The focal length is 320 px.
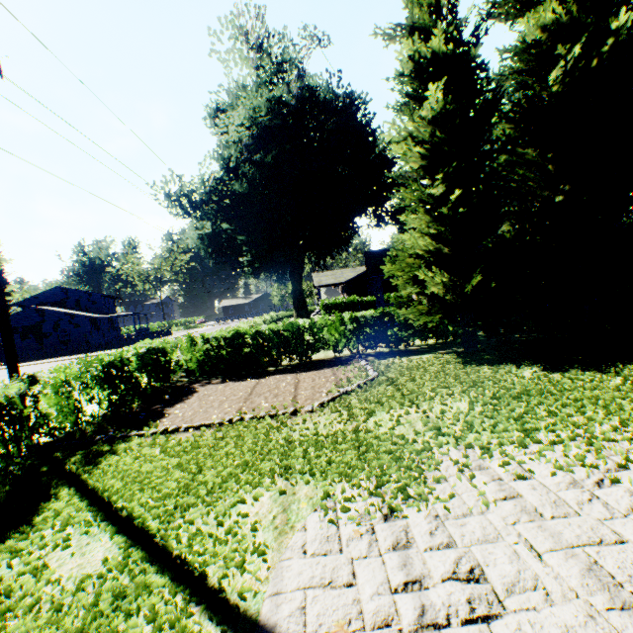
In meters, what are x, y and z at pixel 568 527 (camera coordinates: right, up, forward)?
(2.49, -2.09, 3.13)

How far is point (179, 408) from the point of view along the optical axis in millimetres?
9156

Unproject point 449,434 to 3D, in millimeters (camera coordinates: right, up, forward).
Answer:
(2230, -1981, 5305)

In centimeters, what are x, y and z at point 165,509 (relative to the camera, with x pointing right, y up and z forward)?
(-204, -262, 429)

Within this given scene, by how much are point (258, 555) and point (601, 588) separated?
2997mm

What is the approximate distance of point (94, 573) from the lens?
11.2 feet

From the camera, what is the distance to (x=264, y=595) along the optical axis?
9.39 ft

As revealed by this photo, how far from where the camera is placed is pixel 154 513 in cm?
431

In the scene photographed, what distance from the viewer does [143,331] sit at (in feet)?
182

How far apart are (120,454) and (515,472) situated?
700 centimetres

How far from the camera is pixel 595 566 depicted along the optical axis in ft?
8.84

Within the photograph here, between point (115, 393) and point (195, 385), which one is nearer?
point (115, 393)

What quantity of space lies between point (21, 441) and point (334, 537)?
6.44 metres

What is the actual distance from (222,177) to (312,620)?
1043 inches

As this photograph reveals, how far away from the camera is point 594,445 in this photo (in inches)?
171

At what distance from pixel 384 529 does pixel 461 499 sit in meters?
1.03

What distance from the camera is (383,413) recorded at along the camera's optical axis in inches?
262

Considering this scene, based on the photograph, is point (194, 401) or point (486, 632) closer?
point (486, 632)

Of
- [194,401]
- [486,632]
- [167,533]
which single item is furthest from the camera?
[194,401]

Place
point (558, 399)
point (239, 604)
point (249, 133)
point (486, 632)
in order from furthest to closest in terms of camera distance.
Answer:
point (249, 133) > point (558, 399) > point (239, 604) > point (486, 632)

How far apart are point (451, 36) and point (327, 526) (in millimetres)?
12974

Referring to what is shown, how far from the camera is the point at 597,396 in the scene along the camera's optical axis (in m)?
5.88
